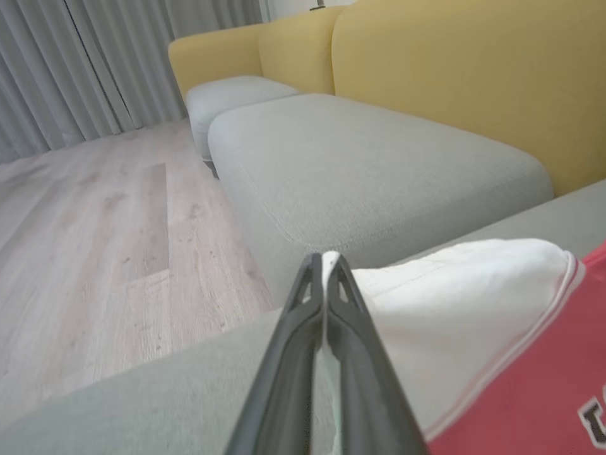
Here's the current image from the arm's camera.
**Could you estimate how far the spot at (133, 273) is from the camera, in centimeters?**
Somewhere near 106.1 cm.

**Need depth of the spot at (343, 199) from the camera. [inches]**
That's 20.3 in.

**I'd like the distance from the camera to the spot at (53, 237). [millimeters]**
Estimated at 1388 mm.

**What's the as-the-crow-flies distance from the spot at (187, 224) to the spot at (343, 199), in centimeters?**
Around 94.5 cm, point to point.

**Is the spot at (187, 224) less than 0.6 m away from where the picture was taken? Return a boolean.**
false

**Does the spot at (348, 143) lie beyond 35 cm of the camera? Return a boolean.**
true

